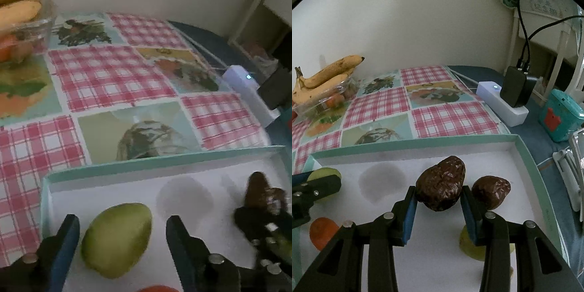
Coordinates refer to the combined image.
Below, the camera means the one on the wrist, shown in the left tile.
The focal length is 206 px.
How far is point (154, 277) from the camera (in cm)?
13.5
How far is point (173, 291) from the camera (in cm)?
11.0
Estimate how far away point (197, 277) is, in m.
0.066
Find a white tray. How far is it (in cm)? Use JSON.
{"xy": [104, 170], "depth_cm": 13.9}
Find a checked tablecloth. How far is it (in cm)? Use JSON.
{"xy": [10, 161], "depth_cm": 14.5}
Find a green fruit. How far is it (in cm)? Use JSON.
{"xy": [117, 240], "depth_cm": 9.7}
